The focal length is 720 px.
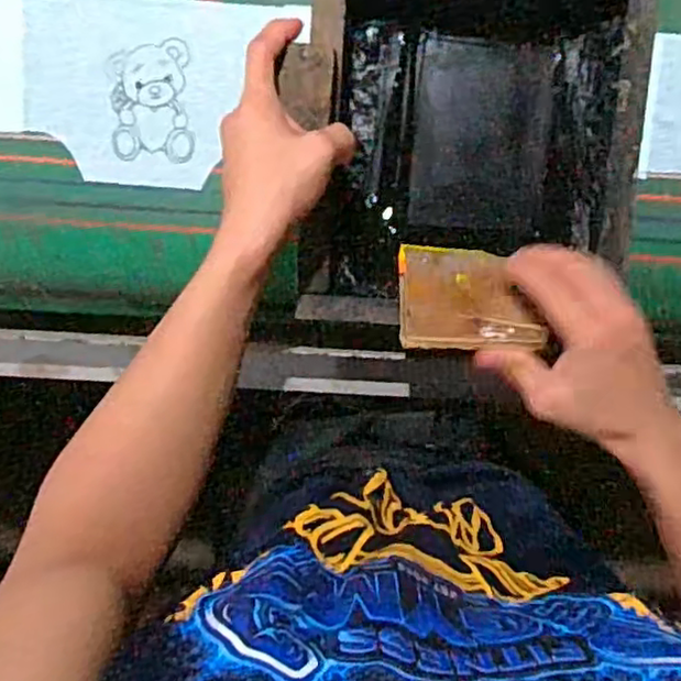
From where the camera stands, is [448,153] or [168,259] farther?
[168,259]

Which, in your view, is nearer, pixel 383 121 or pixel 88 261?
pixel 383 121

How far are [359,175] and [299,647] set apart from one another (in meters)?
0.367

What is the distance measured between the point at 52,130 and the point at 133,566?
0.353 m

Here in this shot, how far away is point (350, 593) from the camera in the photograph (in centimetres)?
35.8

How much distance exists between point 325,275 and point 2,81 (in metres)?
0.291

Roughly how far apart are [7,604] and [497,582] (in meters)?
0.270

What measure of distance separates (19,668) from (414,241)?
0.390 m

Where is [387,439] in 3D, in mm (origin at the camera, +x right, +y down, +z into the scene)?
(36, 76, 547)

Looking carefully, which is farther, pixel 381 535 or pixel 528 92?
pixel 528 92

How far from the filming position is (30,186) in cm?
62.5

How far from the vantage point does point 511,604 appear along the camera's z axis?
1.272ft

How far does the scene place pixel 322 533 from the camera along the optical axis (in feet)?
1.376

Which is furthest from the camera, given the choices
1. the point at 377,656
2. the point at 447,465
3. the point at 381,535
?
the point at 447,465

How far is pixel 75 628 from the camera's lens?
0.357 meters

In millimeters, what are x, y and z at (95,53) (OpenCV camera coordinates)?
(-186, -218, 576)

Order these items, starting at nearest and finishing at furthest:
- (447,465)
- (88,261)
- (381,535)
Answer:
(381,535), (447,465), (88,261)

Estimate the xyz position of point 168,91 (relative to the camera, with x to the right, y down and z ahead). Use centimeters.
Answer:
(-13.2, -19.1, 57.9)

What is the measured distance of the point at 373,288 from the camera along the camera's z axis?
0.548 m

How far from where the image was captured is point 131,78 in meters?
0.578

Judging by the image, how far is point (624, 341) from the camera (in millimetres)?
453

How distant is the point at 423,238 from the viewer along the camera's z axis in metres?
0.573

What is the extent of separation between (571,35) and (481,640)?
17.45 inches
